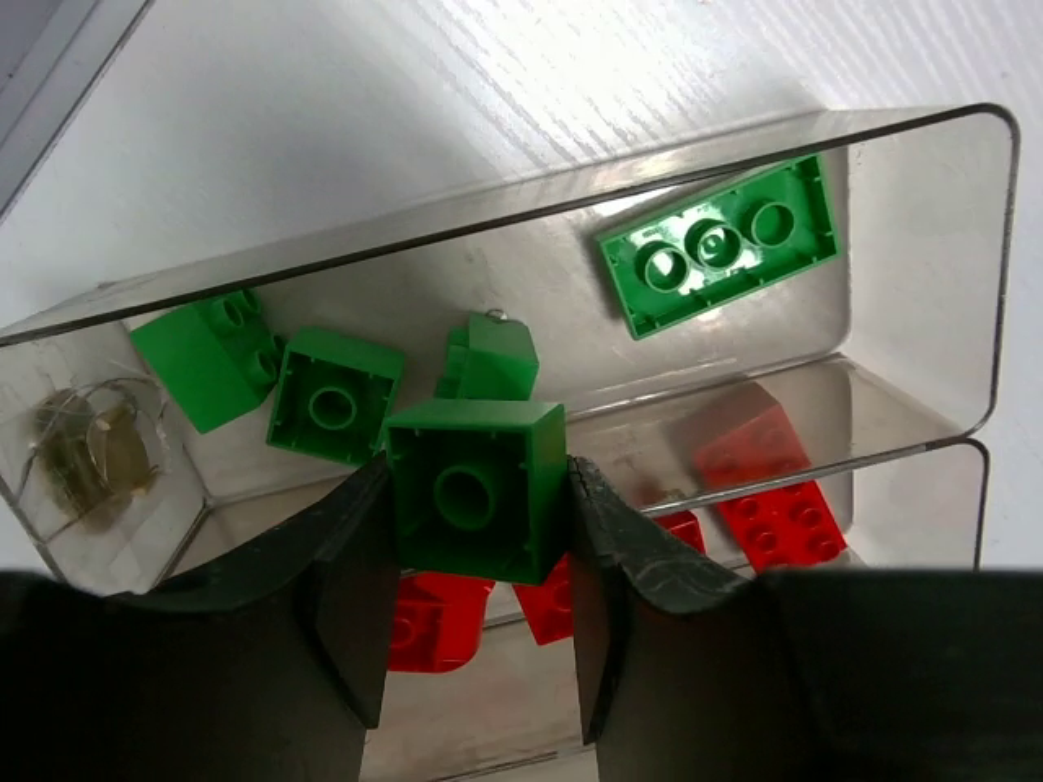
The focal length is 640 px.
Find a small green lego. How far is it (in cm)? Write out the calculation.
Location: (215, 354)
Opposite edges: (166, 387), (263, 324)
Apparent size = √((263 - 166)² + (387 - 324)²) = 116 px
True size ≈ 3.1 cm
Distance from the camera = focal length × true size / apparent size = 640 × 3.1 / 116 = 17.1 cm
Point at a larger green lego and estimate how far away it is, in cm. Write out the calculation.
Location: (719, 245)
Opposite edges: (617, 288), (828, 200)
Apparent size = √((828 - 617)² + (288 - 200)²) = 229 px
True size ≈ 6.2 cm
Distance from the camera = focal length × true size / apparent size = 640 × 6.2 / 229 = 17.3 cm
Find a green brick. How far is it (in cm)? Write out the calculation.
Location: (476, 463)
Opposite edges: (395, 492), (563, 492)
Apparent size = 563 - 395 = 168 px
True size ≈ 3.5 cm
Distance from the camera = focal length × true size / apparent size = 640 × 3.5 / 168 = 13.3 cm
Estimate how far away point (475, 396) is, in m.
0.171
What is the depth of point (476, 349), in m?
0.167
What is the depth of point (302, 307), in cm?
19.0
